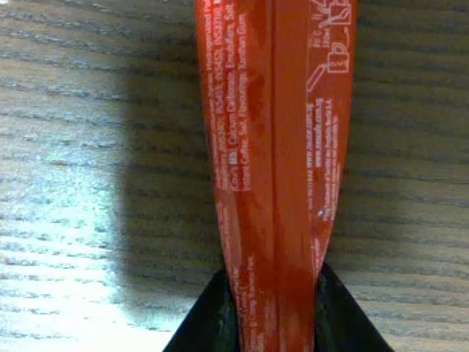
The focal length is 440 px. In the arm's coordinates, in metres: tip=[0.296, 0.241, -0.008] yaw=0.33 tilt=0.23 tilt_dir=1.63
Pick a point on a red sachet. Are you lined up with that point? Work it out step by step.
Red sachet: at (273, 106)
Going straight down, the gripper lands at: (261, 304)
Error right in the picture ≈ 0.000 m
Error up in the picture ≈ 0.044 m
Picture right, in the arm's axes = (cos(yaw), sin(yaw)) = (cos(0.33), sin(0.33)) = (0.946, 0.324)
Picture up, in the arm's axes = (-sin(yaw), cos(yaw)) = (-0.324, 0.946)
Move = error right * picture right + error up * picture up = 0.000 * (0.946, 0.324) + 0.044 * (-0.324, 0.946) = (-0.014, 0.042) m
New position = tip + move = (0.296, 0.241) + (-0.014, 0.042) = (0.282, 0.283) m
Distance to move = sqrt((-0.014)^2 + 0.042^2) = 0.044 m
Lined up (within 0.02 m)? 0.044 >= 0.02, so no
